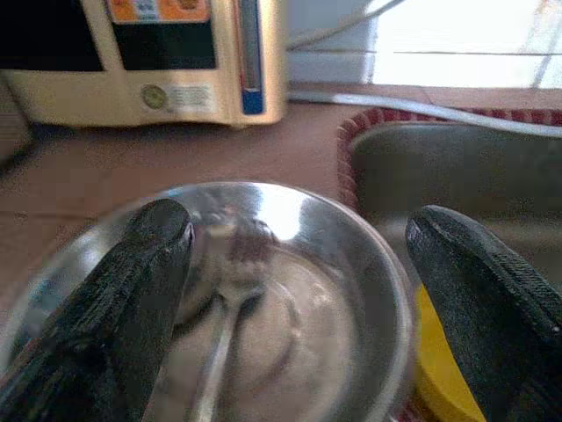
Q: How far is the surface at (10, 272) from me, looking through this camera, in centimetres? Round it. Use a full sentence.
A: In camera coordinates, the surface at (10, 272) has a depth of 20 centimetres.
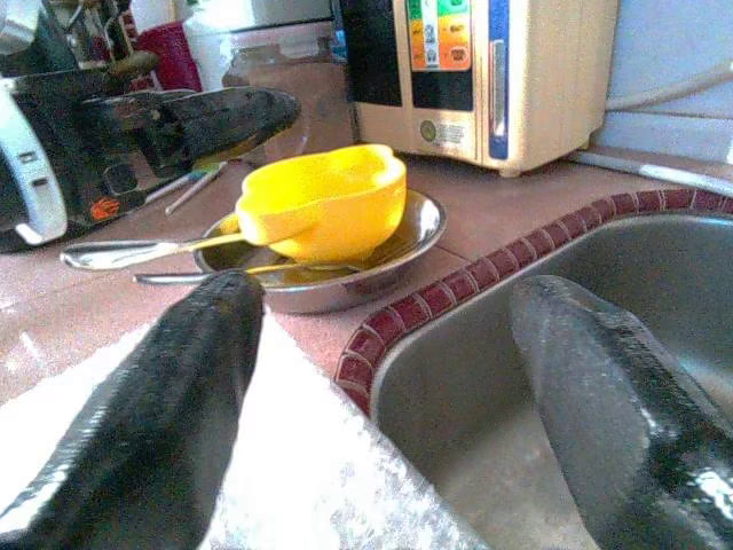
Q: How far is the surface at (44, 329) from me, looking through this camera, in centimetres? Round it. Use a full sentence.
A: In camera coordinates, the surface at (44, 329) has a depth of 30 centimetres.
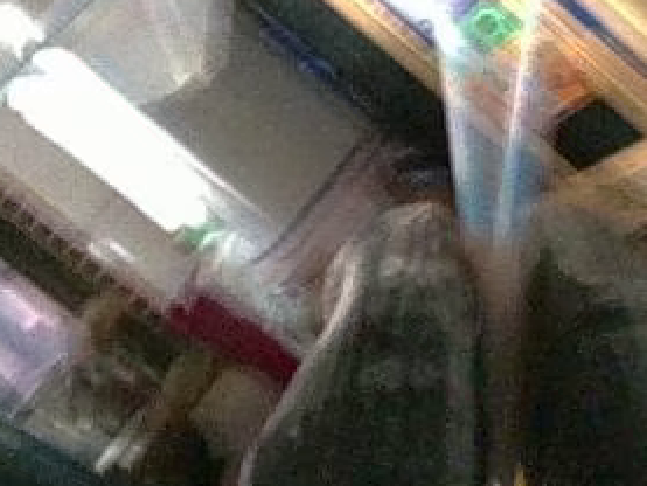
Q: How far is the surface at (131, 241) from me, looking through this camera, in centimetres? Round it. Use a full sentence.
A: In camera coordinates, the surface at (131, 241) has a depth of 106 centimetres.
